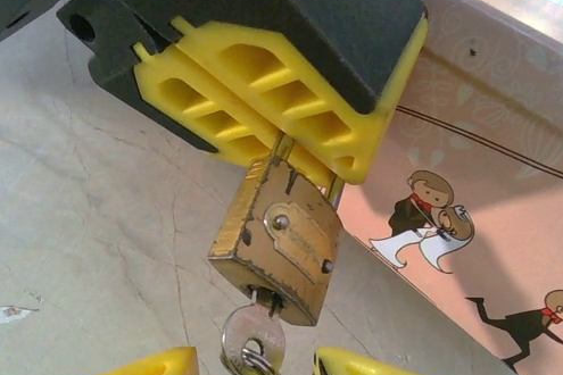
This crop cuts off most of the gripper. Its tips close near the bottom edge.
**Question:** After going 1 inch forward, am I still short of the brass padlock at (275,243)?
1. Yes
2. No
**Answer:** 2

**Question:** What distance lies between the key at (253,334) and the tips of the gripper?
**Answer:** 9 millimeters

